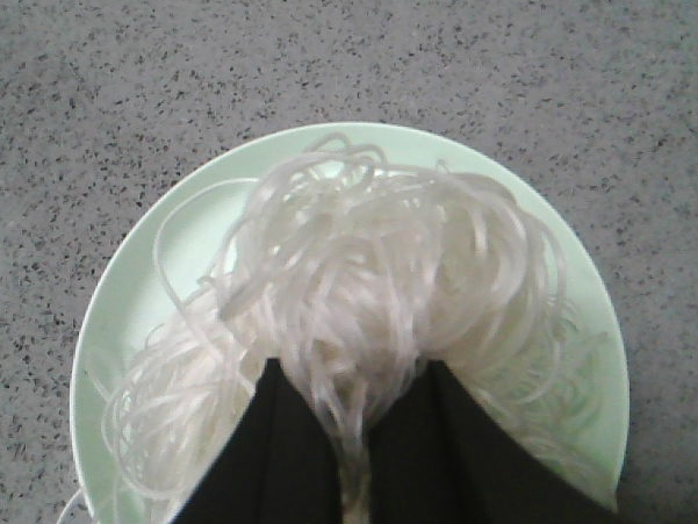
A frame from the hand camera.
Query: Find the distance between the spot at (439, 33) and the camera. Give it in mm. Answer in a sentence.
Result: The range from the camera to the spot at (439, 33) is 271 mm.
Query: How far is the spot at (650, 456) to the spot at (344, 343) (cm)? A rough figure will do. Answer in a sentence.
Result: The actual distance between the spot at (650, 456) and the spot at (344, 343) is close to 14 cm.
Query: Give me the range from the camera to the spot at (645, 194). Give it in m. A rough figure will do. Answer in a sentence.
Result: The spot at (645, 194) appears at a camera distance of 0.23 m.
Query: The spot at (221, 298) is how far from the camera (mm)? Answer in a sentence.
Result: The z-distance from the camera to the spot at (221, 298) is 135 mm.
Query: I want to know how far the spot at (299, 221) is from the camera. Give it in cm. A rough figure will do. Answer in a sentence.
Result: The spot at (299, 221) is at a depth of 12 cm.
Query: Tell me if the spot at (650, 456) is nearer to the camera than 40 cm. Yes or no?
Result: Yes
